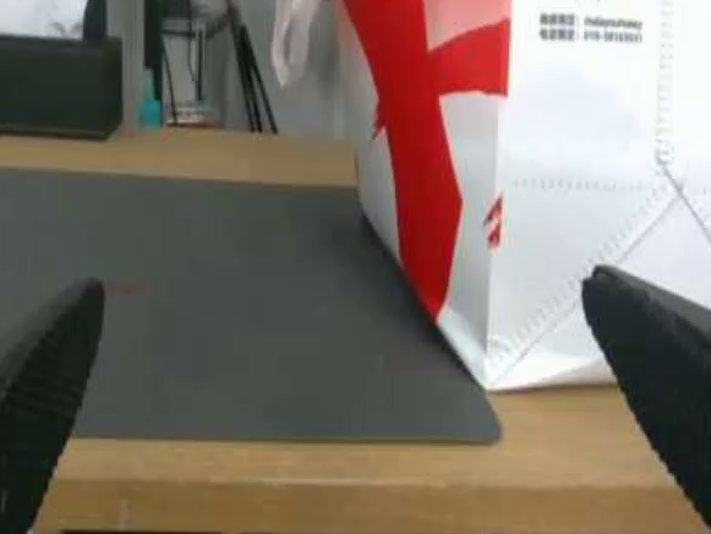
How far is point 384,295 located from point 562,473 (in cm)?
17.3

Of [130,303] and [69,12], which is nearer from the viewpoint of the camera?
[130,303]

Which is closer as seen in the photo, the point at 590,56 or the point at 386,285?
the point at 590,56

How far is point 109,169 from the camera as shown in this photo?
64.9 cm

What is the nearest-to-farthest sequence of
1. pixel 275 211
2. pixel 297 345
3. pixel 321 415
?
pixel 321 415 → pixel 297 345 → pixel 275 211

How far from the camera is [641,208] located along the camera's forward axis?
33.8 centimetres

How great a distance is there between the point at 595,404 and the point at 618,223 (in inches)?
3.10

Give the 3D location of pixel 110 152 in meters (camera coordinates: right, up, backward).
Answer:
(-0.307, 0.107, -0.712)

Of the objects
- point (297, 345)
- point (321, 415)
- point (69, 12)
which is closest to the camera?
point (321, 415)

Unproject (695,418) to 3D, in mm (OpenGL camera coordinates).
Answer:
(52, -17, -97)

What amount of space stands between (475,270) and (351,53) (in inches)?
5.28

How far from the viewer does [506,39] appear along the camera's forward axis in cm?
31.5

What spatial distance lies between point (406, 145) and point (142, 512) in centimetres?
21.3

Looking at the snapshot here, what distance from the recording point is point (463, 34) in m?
0.322

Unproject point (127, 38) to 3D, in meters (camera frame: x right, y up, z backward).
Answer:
(-0.432, 0.324, -1.075)

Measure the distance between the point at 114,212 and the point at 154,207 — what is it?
40mm

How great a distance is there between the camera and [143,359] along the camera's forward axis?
335 millimetres

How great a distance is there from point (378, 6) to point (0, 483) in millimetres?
316

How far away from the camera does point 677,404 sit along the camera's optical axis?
10.1 centimetres

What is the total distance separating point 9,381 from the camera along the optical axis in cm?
7.7

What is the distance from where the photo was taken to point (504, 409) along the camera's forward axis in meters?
0.341

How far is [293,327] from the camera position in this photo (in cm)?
38.8

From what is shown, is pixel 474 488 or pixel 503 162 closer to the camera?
pixel 474 488
